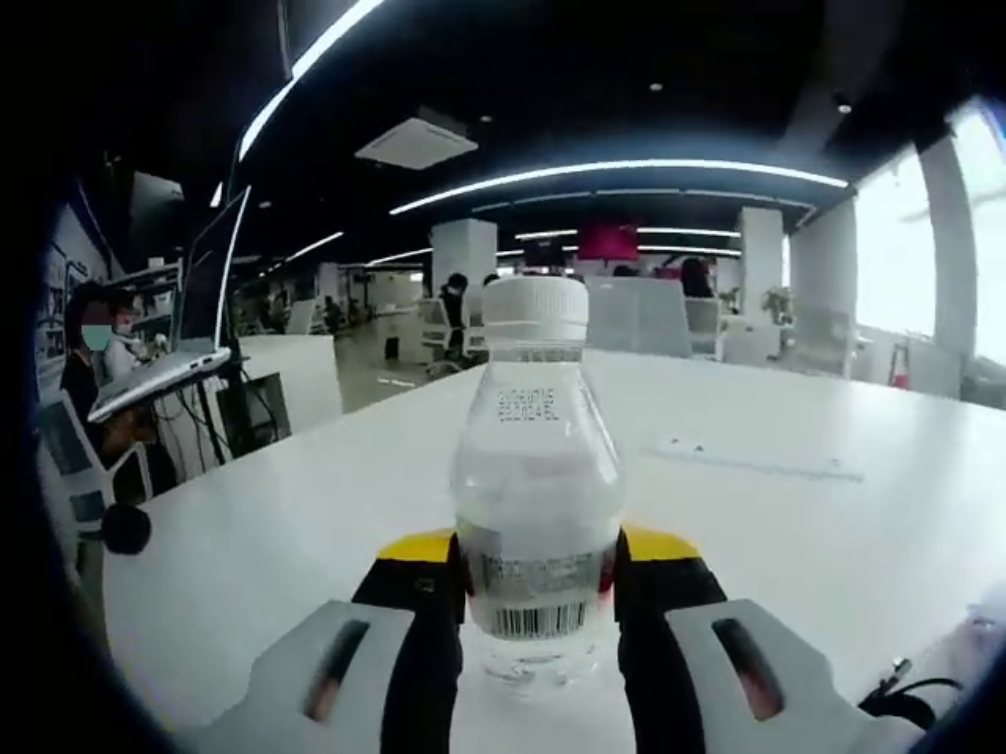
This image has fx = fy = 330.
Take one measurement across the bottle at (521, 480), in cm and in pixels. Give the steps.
Actual span ≈ 4.9 cm
Endpoints: (451, 480), (621, 480)
Apparent span = 621 - 451 = 170 px
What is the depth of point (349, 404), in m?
2.59
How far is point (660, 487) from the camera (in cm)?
30.5
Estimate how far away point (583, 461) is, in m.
0.09
